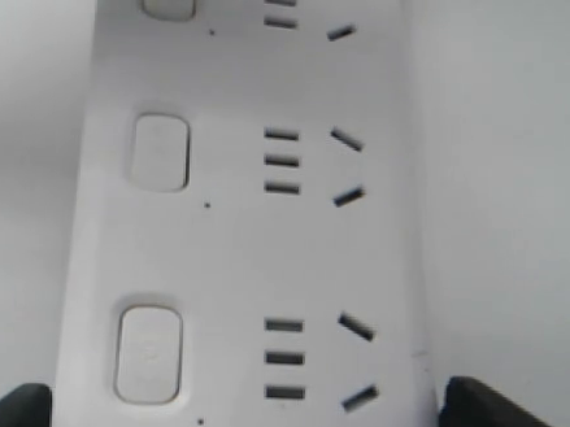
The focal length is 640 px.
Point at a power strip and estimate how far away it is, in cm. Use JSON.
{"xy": [247, 402], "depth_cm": 11.5}
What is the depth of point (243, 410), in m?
0.115
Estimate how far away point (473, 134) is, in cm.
17.9
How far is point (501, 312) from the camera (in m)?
0.163
